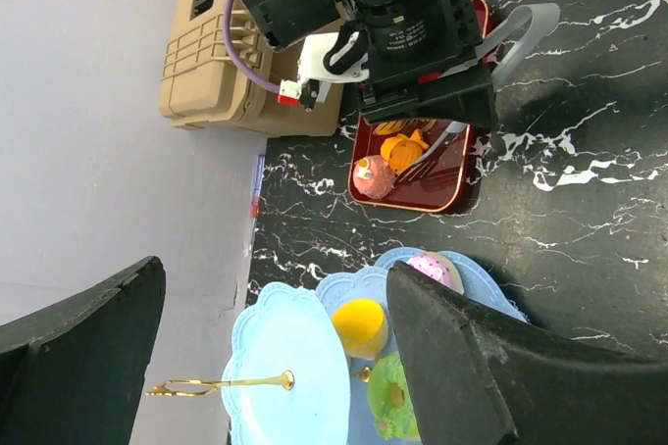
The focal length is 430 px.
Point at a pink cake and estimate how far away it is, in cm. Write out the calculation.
Location: (373, 175)
Edges: (357, 161), (388, 192)
Apparent size = √((388 - 357)² + (192 - 161)²) = 44 px
Real size ≈ 5.5 cm
Depth = focal length × real size / apparent size = 430 × 5.5 / 44 = 53.8 cm
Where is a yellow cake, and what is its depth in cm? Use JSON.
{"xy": [360, 325], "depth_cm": 37.3}
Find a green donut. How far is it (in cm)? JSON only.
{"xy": [392, 396], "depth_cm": 34.7}
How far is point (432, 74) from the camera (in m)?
0.32
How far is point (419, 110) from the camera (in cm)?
34.9
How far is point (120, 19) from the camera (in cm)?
67.0
